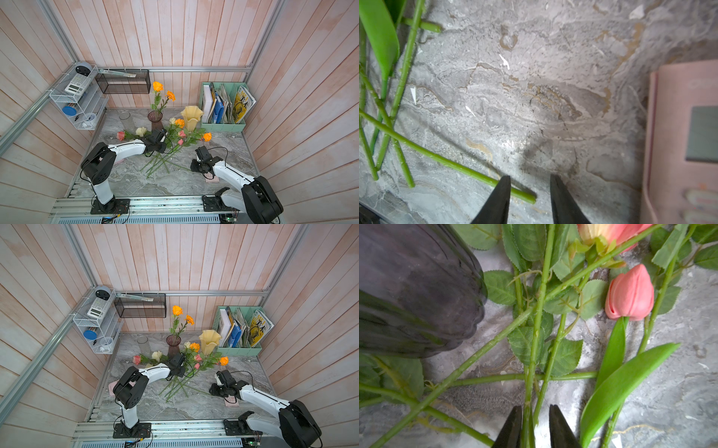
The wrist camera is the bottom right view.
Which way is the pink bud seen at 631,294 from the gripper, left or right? Right
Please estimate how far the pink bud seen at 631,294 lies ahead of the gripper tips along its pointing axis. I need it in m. About 0.044 meters
